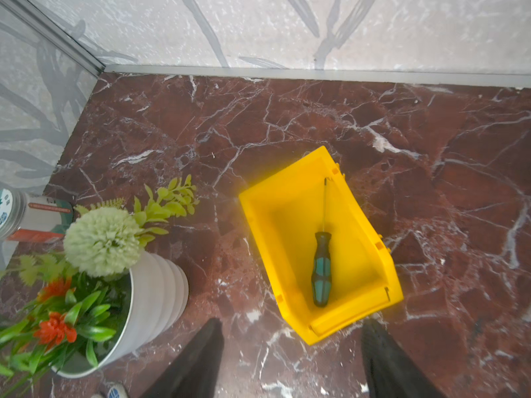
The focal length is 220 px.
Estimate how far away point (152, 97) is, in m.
0.481
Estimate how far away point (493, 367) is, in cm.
23.7
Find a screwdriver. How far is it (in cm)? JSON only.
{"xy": [320, 279], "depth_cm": 27.5}
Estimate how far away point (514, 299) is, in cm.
24.8
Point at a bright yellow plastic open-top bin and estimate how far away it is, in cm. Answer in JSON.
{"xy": [282, 205], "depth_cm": 33.9}
